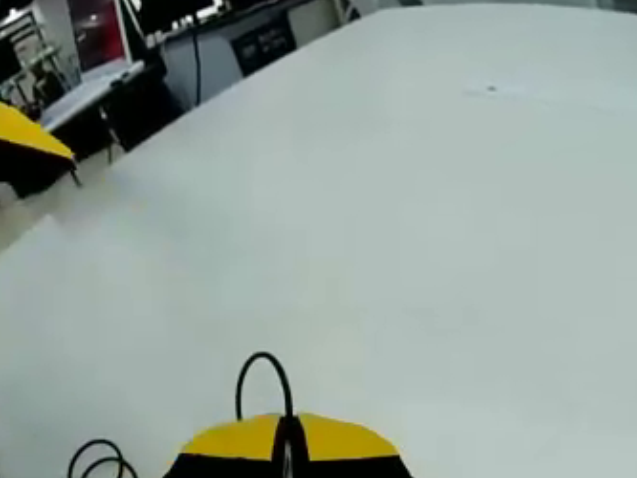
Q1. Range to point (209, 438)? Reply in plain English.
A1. In camera coordinates, point (209, 438) has a depth of 86 millimeters.

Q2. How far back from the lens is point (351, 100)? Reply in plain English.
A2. Point (351, 100) sits 475 millimeters from the camera.

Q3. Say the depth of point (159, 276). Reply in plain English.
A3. Point (159, 276) lies at roughly 310 millimeters from the camera.

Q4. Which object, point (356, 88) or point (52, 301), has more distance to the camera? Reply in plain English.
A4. Out of point (356, 88) and point (52, 301), the one further from the camera is point (356, 88).

